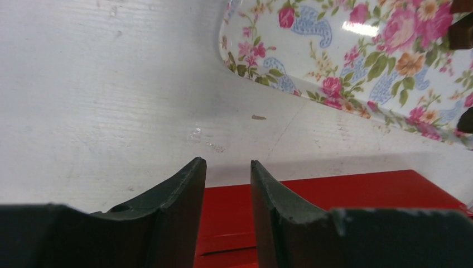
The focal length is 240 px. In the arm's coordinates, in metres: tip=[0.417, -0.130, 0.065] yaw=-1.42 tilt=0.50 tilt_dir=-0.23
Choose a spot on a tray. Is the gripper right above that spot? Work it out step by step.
Tray: pixel (355, 54)
Going straight down, the gripper lands at: (216, 132)
Error right in the image ~ 0.108 m
Error up in the image ~ 0.058 m
Image right, in the arm's axes = (cos(yaw), sin(yaw)) = (cos(-1.42), sin(-1.42)) = (0.150, -0.989)
Image up, in the arm's axes = (-sin(yaw), cos(yaw)) = (0.989, 0.150)
Move = error right * image right + error up * image up = 0.108 * (0.150, -0.989) + 0.058 * (0.989, 0.150) = (0.074, -0.098) m
New position = tip + move = (0.417, -0.130) + (0.074, -0.098) = (0.491, -0.228) m
Length of the move = sqrt(0.074**2 + (-0.098)**2) = 0.123 m
Lined up (within 0.02 m)? 0.123 >= 0.02, so no
